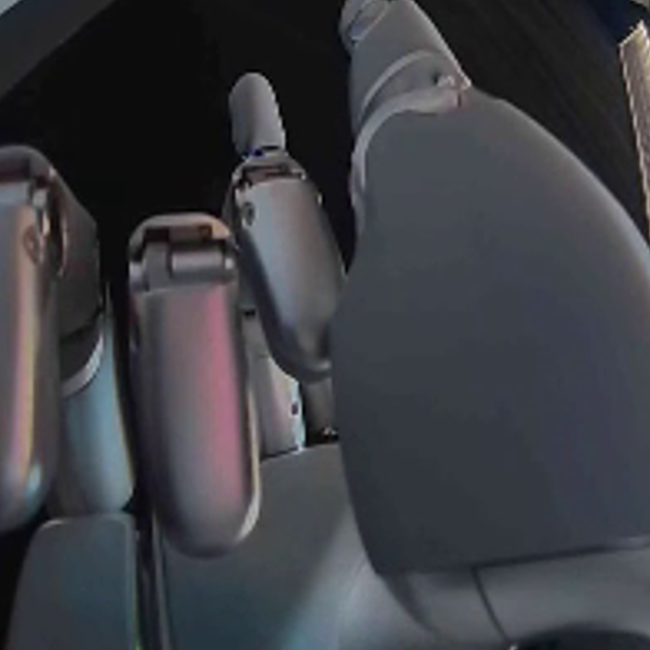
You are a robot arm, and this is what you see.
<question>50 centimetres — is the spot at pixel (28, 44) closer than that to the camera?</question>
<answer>Yep</answer>
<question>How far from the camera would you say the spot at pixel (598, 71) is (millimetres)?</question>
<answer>Depth: 1857 millimetres.</answer>
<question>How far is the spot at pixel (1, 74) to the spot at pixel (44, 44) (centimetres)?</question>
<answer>Estimated: 4.1 centimetres.</answer>
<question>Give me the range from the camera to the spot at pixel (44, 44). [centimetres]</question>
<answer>It's roughly 26.3 centimetres from the lens.</answer>
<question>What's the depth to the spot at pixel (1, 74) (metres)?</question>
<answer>Its depth is about 0.238 metres.</answer>
